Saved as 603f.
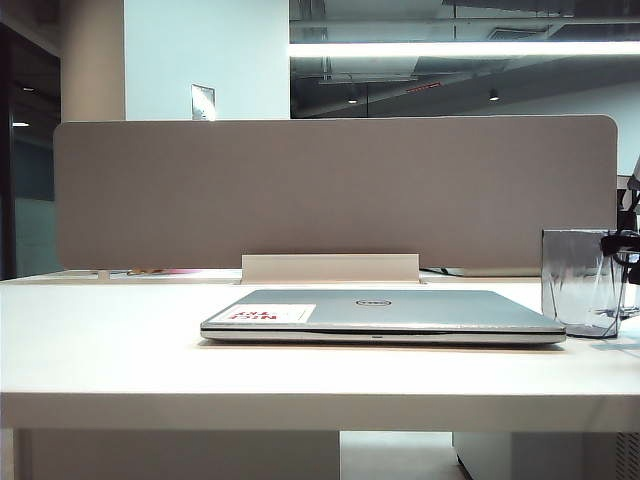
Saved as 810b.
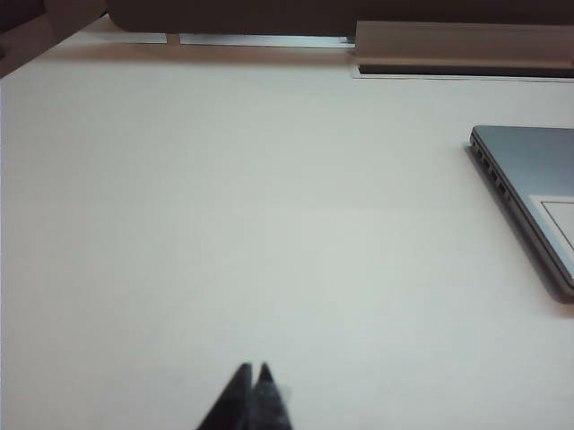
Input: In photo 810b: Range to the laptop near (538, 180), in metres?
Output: 0.353 meters
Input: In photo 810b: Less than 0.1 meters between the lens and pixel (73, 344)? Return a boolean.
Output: false
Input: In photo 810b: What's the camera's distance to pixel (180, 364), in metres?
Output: 0.235 meters
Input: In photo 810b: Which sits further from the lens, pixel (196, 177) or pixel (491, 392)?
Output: pixel (196, 177)
